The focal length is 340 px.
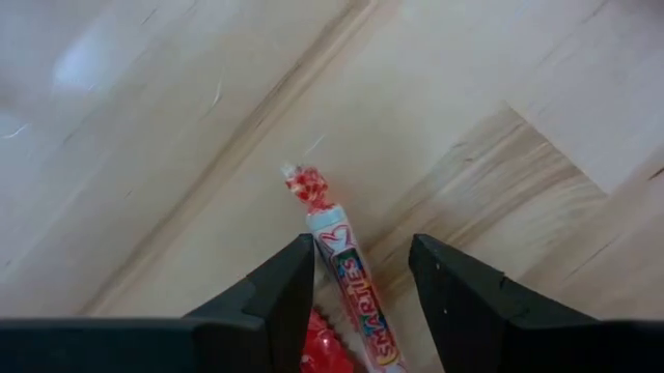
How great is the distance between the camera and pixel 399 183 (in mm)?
108

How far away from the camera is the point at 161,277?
0.119 meters

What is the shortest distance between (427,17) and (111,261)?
13.8 cm

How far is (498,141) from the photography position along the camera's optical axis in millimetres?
104

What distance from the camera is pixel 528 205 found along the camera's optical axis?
0.340ft

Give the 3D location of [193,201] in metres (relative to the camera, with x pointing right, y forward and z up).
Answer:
(-0.049, 0.117, -0.004)

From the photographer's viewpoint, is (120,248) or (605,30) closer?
(605,30)

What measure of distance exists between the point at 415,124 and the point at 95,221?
0.387 ft

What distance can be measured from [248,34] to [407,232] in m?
0.084

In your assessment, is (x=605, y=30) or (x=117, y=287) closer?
(x=605, y=30)

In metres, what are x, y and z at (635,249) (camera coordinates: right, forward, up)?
(0.091, 0.100, -0.018)

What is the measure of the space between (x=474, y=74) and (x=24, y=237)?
0.559 ft

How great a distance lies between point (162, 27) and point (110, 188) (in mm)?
60

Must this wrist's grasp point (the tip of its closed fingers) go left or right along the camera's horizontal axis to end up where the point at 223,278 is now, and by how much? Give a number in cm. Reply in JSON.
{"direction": "left", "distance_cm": 4.9}

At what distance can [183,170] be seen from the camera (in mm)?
117

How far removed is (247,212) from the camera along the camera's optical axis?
0.375ft

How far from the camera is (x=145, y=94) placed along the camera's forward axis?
0.118 meters

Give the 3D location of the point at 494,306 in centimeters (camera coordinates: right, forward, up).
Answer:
(3.0, 6.2, -2.2)

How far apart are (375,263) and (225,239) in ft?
0.169

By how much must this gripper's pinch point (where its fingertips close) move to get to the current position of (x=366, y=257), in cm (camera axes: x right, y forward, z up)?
(0.0, 0.0, -0.3)

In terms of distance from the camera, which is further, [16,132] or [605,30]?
[16,132]

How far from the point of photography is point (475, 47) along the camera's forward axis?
104 mm

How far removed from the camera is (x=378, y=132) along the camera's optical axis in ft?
0.356

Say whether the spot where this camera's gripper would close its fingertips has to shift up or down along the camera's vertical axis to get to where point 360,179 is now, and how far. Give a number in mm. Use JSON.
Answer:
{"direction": "up", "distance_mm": 22}

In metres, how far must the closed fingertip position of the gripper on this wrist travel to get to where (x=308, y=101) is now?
0.052
